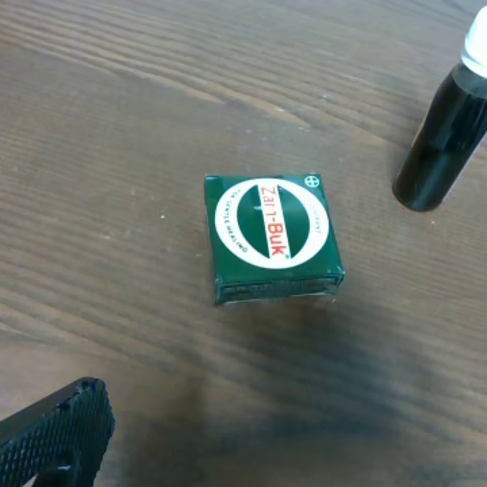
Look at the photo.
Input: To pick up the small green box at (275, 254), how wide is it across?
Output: 5.9 centimeters
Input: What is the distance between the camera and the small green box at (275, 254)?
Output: 20.6 centimeters
